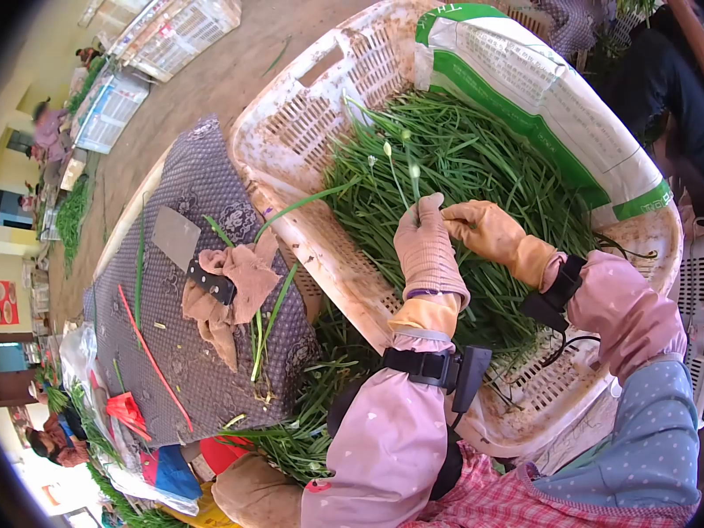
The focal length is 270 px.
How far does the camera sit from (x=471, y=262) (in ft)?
1.466

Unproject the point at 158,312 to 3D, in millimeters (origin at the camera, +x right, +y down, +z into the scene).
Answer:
(-345, 87, 385)

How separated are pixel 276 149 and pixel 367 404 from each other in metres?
0.462

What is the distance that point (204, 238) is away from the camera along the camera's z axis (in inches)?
13.96

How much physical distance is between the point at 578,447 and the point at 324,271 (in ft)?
2.761

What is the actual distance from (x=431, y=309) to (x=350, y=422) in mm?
125

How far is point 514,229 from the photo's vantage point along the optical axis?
29.6cm

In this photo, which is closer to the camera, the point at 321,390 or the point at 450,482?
the point at 450,482

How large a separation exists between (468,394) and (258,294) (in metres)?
0.249

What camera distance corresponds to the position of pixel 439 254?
25.3cm

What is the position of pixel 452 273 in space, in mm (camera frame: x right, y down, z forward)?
(96, 9, 247)

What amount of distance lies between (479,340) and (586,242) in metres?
0.303

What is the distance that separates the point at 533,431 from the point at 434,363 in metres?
0.216

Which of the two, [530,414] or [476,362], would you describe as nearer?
[476,362]

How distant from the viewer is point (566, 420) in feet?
0.721

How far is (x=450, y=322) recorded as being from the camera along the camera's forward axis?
24.2cm

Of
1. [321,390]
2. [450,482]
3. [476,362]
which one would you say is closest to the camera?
[476,362]

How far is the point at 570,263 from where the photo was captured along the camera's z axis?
23.8 centimetres

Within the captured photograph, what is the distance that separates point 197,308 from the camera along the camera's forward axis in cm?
30.5

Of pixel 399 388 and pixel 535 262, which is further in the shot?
pixel 535 262

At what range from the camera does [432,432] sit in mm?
190

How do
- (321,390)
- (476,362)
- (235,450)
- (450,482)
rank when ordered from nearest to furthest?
(476,362)
(450,482)
(321,390)
(235,450)

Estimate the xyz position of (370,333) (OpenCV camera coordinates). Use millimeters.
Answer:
(20, 79, 300)
